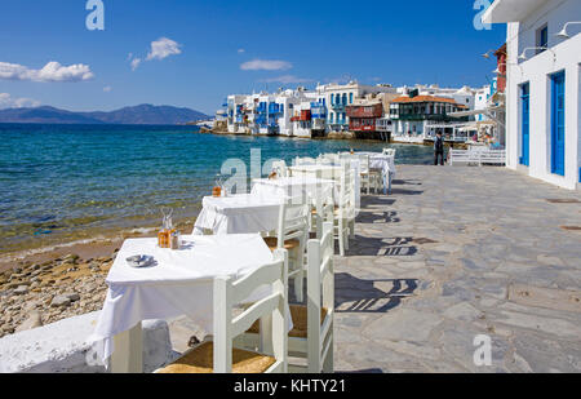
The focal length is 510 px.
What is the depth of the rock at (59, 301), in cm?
578.5
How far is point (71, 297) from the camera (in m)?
5.95
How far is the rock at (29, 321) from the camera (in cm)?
514.5
